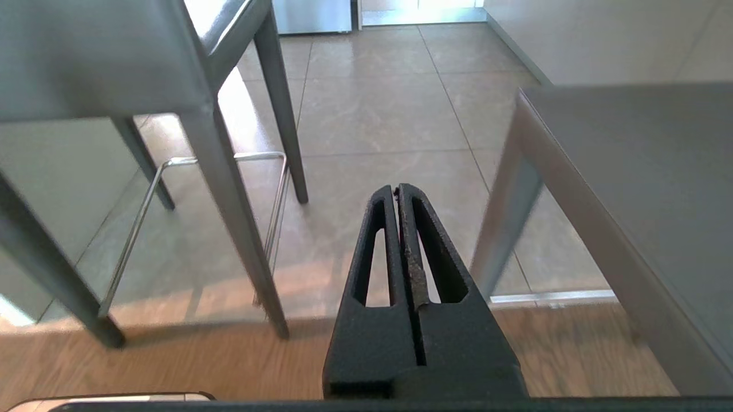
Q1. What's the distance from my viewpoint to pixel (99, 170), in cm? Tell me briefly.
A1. About 102.8cm.

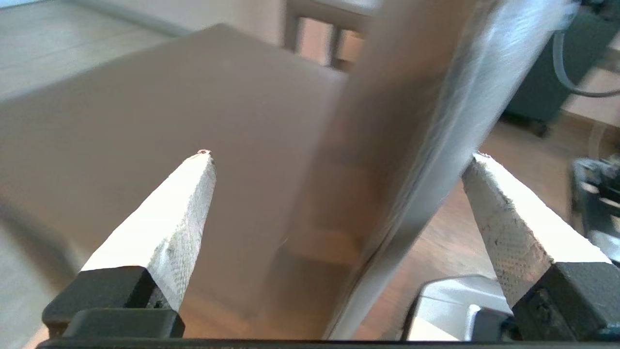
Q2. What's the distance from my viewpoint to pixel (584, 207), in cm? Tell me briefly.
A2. About 53.1cm.

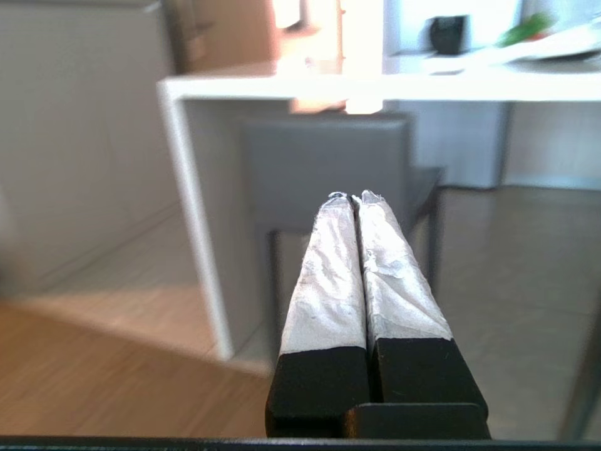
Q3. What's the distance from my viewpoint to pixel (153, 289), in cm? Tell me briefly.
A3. About 174.1cm.

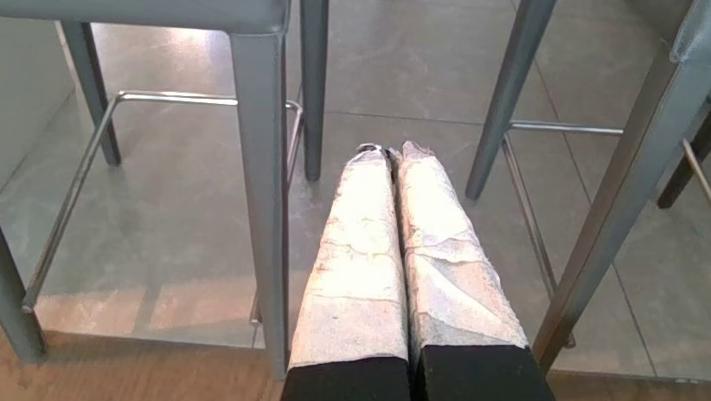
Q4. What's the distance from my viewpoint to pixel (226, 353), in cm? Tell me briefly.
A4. About 82.3cm.

